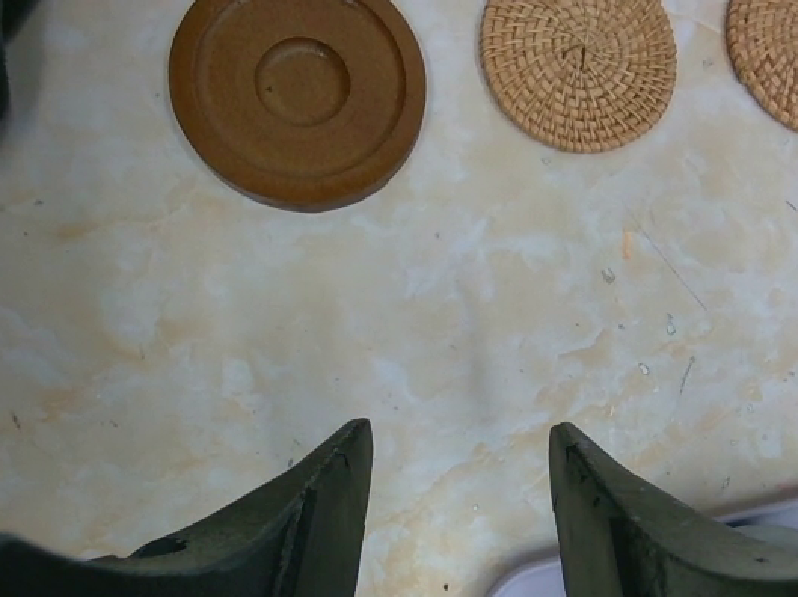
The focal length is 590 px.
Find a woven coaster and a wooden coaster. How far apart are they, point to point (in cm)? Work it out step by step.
Woven coaster: pixel (581, 71), depth: about 27.7 cm
Wooden coaster: pixel (300, 94), depth: about 25.9 cm
Gap in the image plane: about 12.9 cm
Depth gap = 27.7 - 25.9 = 1.8 cm
Total distance = sqrt(gap in the image plane^2 + depth gap^2) = sqrt(12.9^2 + 1.8^2) = 13.0 cm
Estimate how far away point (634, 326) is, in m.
0.279
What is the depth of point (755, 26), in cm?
29.2
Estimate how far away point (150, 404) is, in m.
0.248
